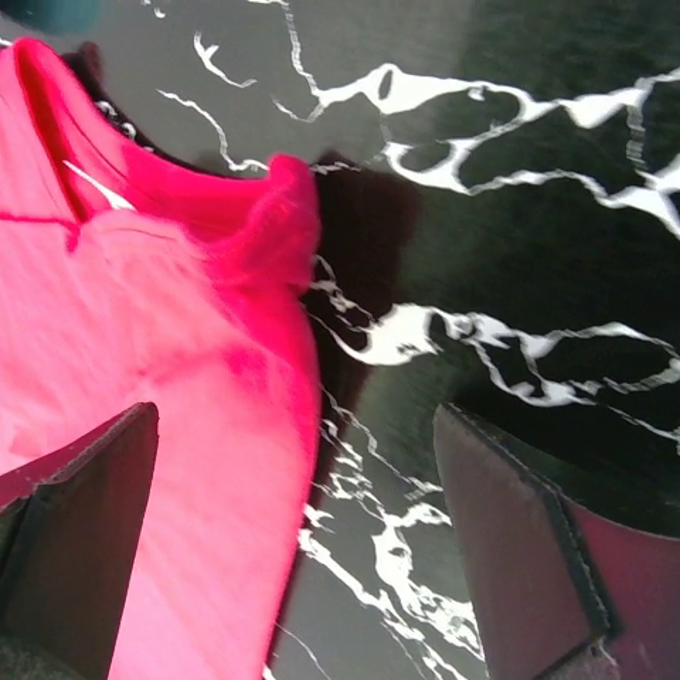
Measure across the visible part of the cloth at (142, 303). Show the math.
Real span ≈ 25.7 cm
Edges: (34, 39), (274, 624)
Span in the image = √((274 - 34)² + (624 - 39)²) = 632 px
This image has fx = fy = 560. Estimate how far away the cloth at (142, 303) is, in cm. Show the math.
Depth = focal length × real span / span in the image = 560 × 25.7 / 632 = 22.8 cm
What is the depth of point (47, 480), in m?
0.093
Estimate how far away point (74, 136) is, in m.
0.221
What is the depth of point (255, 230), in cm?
13.2
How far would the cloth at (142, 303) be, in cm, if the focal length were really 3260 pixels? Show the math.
Depth = focal length × real span / span in the image = 3260 × 25.7 / 632 = 132.6 cm
